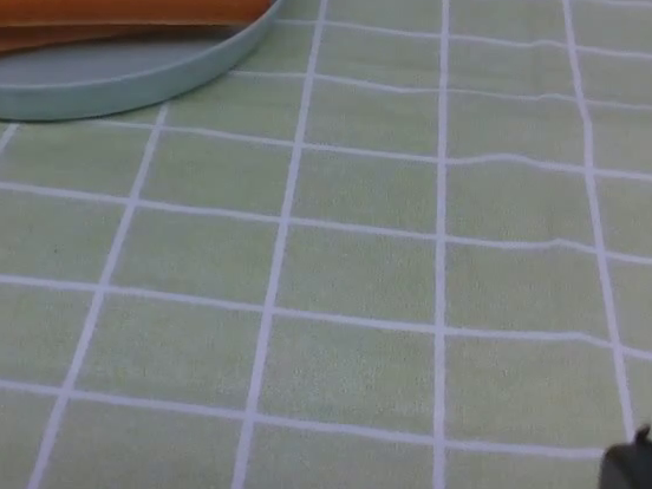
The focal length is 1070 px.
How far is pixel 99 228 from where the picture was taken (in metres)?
0.320

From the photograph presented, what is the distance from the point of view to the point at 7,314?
0.291 m

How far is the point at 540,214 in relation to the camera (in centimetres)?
33.7

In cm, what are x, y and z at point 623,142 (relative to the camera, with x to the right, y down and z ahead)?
(9.9, -3.4, 36.8)

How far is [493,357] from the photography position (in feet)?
0.958

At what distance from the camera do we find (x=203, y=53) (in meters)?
0.359

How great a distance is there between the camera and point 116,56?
1.257 ft

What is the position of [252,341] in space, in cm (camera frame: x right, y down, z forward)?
(-2.0, 2.7, 29.0)

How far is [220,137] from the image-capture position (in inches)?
14.07

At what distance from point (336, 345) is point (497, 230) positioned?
2.77 inches

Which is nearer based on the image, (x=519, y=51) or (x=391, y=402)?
(x=391, y=402)

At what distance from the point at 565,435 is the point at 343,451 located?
0.056 metres

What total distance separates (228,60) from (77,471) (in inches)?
6.70

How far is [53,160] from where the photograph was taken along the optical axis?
0.343 metres

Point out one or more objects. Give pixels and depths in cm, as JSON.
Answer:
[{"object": "plate", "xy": [34, 96], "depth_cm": 34.7}]

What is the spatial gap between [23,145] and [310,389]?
0.450 feet

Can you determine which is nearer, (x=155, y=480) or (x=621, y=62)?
(x=155, y=480)

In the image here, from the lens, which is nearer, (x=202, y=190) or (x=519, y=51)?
(x=202, y=190)
